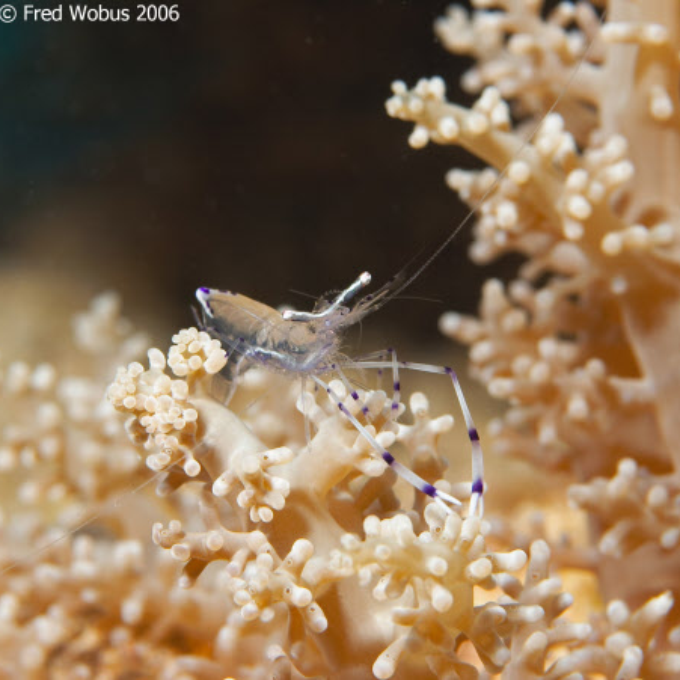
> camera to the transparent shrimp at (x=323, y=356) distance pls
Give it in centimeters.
10.0 centimeters
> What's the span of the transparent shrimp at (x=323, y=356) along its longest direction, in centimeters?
2.7 centimeters
